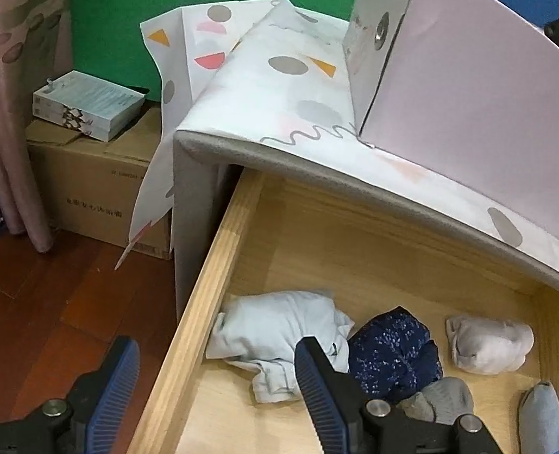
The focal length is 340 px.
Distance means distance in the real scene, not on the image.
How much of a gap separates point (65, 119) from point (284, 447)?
1.834 feet

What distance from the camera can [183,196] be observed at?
0.196 metres

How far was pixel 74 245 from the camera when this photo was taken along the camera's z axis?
576mm

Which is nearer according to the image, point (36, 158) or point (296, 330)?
point (296, 330)

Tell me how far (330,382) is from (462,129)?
0.518ft

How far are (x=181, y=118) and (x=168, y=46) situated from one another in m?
0.119

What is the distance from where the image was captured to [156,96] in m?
0.558

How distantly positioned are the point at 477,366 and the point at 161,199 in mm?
287

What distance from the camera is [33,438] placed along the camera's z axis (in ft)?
0.158

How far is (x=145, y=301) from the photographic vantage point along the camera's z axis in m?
0.546

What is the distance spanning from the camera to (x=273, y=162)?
16.2 centimetres

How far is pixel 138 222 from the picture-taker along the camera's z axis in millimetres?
245

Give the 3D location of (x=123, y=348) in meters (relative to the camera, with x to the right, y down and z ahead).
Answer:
(-0.048, 0.038, 0.092)

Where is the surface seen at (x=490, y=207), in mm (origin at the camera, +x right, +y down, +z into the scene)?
(138, -15, 185)

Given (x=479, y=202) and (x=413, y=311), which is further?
(x=413, y=311)

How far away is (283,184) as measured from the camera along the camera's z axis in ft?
1.051

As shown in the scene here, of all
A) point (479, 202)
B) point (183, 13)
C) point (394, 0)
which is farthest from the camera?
point (183, 13)

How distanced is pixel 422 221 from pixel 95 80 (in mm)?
604

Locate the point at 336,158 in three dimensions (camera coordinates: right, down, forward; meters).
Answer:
(0.030, -0.035, 0.169)

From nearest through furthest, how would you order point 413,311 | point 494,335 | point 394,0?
point 394,0, point 494,335, point 413,311

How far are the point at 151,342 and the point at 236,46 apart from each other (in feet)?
1.517

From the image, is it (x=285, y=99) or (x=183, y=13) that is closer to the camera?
(x=285, y=99)

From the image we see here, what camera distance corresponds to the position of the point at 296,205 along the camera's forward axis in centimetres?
33.7
